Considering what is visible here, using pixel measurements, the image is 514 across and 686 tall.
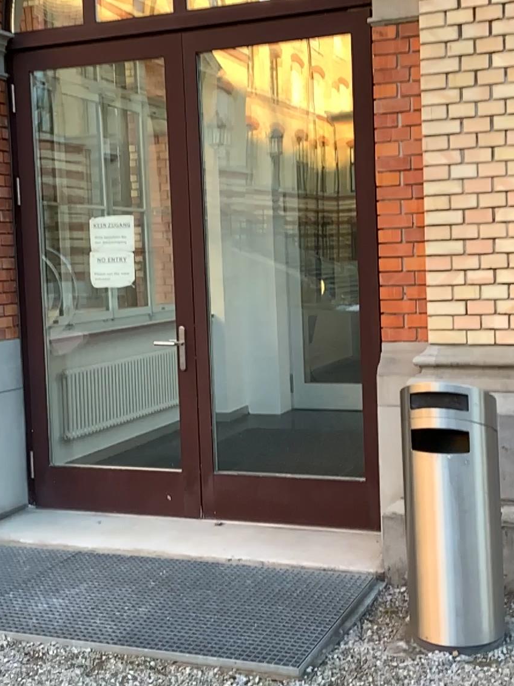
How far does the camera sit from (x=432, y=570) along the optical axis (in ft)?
12.2

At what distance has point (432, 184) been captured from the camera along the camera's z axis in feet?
14.7

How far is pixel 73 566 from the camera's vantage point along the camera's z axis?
490 centimetres

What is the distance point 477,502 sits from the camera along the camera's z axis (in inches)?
146

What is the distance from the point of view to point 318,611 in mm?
4098

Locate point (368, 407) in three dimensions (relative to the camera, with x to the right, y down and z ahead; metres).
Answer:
(0.56, 0.32, 4.85)

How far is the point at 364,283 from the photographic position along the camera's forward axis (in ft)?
15.8

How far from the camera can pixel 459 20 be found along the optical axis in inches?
170

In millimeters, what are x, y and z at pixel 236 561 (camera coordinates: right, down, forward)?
(-98, 1084, 4865)

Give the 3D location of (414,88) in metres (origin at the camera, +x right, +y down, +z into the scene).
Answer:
(0.75, -1.21, 4.52)

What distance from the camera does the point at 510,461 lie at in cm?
431

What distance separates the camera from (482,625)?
149 inches
